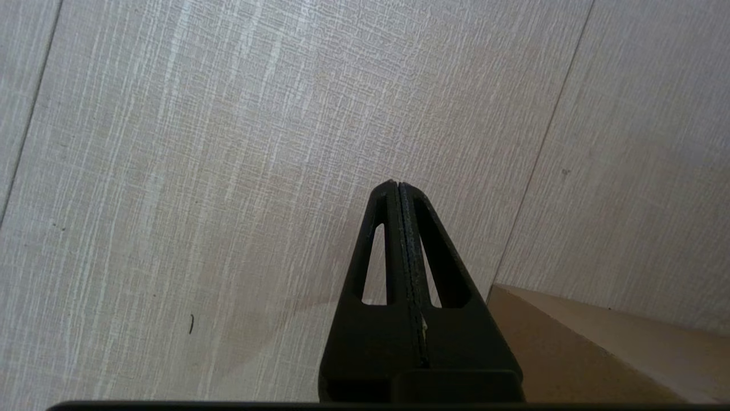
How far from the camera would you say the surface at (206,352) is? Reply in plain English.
About 161 millimeters from the camera.
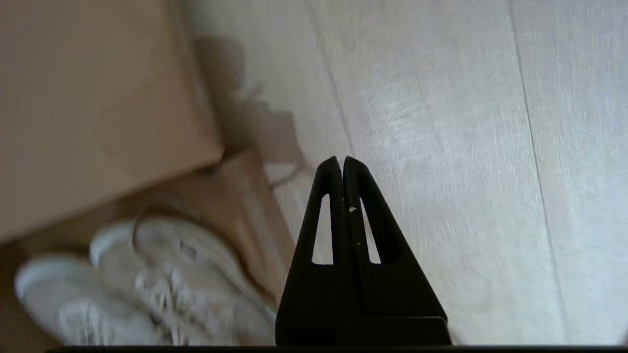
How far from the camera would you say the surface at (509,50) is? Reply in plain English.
About 332 millimeters from the camera.
